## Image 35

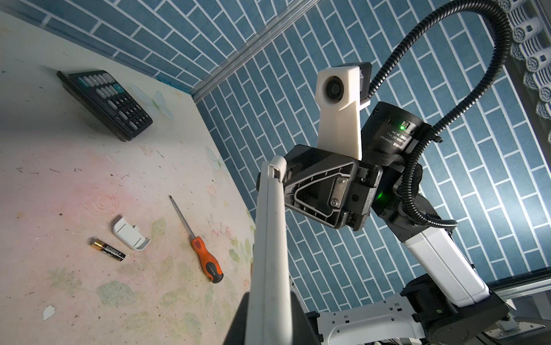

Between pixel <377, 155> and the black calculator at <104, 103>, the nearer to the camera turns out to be pixel <377, 155>.
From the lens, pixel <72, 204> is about twenty-seven centimetres away.
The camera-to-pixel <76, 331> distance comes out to twenty-two centimetres.
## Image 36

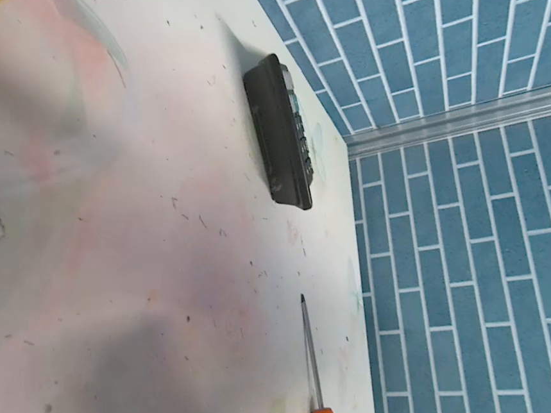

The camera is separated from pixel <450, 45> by sixty centimetres.
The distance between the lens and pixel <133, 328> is twenty-one centimetres.
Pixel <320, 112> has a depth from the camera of sixty-three centimetres.
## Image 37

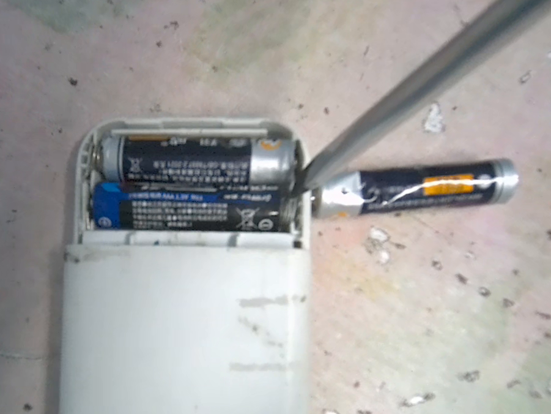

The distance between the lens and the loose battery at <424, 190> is eleven centimetres.
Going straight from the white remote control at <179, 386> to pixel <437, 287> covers seven centimetres.
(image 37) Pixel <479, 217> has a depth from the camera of eleven centimetres.
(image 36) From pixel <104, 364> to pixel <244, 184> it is eighteen centimetres.
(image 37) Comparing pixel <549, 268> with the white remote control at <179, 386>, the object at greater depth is pixel <549, 268>.
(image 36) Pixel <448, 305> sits seventy-one centimetres from the camera.
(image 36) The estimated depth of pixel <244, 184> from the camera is thirty-four centimetres.
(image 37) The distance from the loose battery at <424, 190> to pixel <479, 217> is two centimetres.
